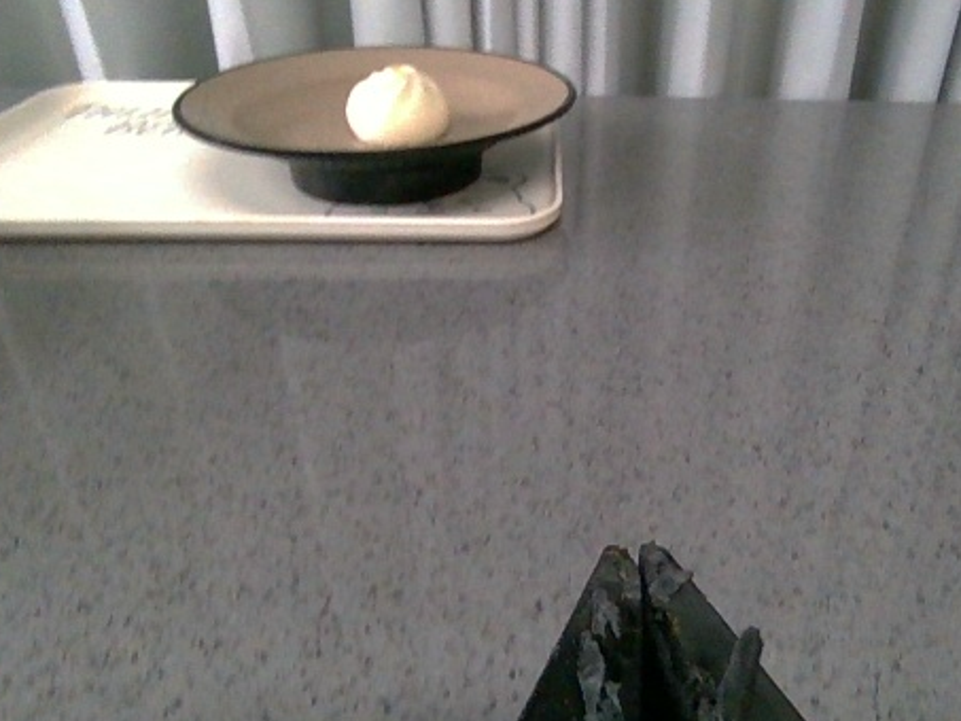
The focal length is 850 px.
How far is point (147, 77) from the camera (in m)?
0.705
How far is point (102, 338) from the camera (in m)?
0.348
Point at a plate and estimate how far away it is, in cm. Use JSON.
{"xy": [274, 104], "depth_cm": 52.2}
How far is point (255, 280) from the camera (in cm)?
39.5
